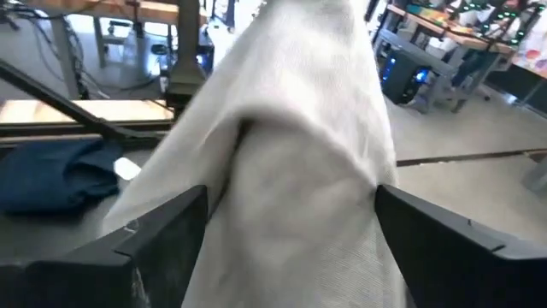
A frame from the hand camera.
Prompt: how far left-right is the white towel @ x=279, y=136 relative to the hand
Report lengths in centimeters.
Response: 0.7 centimetres left

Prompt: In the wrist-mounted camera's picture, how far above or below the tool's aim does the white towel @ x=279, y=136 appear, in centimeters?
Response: 2.4 centimetres up

